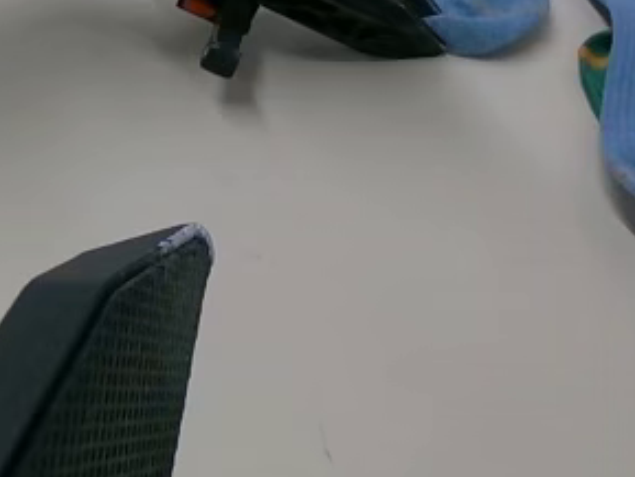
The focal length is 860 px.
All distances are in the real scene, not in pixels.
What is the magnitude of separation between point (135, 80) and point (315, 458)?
5.96 inches

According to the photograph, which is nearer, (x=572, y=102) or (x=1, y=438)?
(x=1, y=438)

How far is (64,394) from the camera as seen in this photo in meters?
0.068

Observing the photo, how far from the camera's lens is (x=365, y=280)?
10.27 inches

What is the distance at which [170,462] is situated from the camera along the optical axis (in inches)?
3.72

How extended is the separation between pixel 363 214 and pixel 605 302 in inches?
3.15

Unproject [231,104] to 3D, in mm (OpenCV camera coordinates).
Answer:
(-29, -47, 302)

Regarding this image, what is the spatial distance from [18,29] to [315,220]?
138 millimetres

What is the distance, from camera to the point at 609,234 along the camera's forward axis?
27.0 cm

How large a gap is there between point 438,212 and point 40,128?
0.438 ft

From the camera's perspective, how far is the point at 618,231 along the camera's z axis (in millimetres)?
271

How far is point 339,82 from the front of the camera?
0.310 metres

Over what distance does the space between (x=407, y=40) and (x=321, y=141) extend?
0.062 metres

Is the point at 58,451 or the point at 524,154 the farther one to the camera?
the point at 524,154

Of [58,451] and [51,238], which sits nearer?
[58,451]

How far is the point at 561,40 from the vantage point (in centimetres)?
34.1

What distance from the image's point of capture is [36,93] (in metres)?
0.304

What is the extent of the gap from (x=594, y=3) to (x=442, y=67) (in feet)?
0.302

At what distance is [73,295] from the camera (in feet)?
0.252

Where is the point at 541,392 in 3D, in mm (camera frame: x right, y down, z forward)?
(63, 43, 238)

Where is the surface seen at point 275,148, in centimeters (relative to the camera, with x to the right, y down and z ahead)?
(-1.3, -3.0, 29.2)
